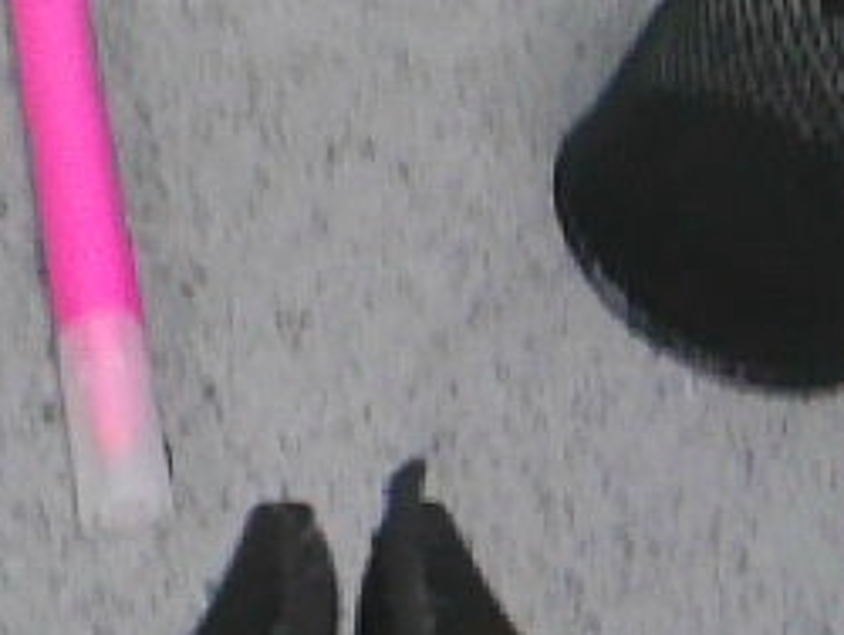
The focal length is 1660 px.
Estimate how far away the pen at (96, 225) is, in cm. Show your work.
Real size ≈ 1.5 cm
Edge pixels: (42, 233), (126, 221)
Size in the image = √((126 − 42)² + (233 − 221)²) = 85 px
Distance = focal length × real size ÷ size in the image = 1660 × 1.5 ÷ 85 = 29.3 cm
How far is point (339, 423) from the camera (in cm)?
29.8
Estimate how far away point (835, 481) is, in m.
0.324
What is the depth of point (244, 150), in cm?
33.2
